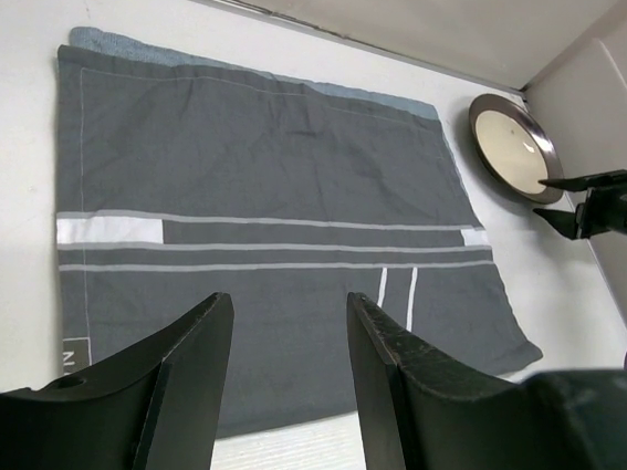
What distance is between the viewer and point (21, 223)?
349 mm

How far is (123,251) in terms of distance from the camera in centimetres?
37.4

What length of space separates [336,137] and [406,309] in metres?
0.23

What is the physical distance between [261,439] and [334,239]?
9.03 inches

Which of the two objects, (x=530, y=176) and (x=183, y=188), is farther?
(x=530, y=176)

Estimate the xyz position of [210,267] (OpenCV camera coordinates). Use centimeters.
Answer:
(-9.8, 3.1, 41.1)

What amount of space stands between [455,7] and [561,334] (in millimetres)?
540

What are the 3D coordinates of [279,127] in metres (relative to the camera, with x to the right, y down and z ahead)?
(-0.041, -0.128, 0.524)

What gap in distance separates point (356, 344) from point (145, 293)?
0.30m

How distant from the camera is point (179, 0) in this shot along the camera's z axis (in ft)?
1.81

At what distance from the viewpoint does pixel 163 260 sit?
15.34 inches

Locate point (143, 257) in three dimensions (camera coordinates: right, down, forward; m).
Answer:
(-0.152, 0.020, 0.381)

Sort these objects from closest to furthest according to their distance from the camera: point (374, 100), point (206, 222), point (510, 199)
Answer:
point (206, 222) < point (374, 100) < point (510, 199)

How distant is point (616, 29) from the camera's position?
32.30 inches

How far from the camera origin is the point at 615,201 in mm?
629

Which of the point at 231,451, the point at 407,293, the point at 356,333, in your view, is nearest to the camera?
the point at 356,333

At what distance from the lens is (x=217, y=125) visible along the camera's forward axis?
18.95 inches

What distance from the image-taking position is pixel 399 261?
53.6 centimetres

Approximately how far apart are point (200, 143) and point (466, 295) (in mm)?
376

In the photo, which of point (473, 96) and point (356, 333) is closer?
point (356, 333)

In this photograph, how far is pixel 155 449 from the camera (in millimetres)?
72

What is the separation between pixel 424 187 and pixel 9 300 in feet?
1.63

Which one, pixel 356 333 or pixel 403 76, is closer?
pixel 356 333
